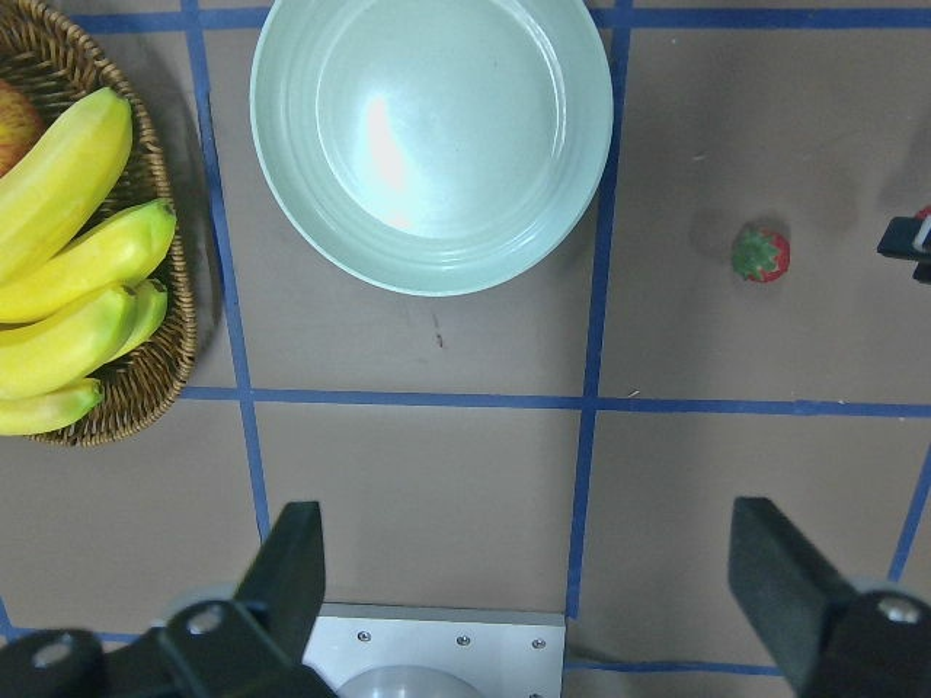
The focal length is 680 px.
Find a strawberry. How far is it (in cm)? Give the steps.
Position in the image: (761, 247)
Edge pixels: (760, 227), (760, 281)
Apparent span = 281 - 227 = 54 px
Physical span: about 3.2 cm
Depth = focal length * physical span / apparent span = 680 * 3.2 / 54 = 40.3 cm
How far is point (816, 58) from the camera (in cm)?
37.0
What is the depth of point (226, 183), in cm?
41.3
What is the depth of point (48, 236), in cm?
34.9
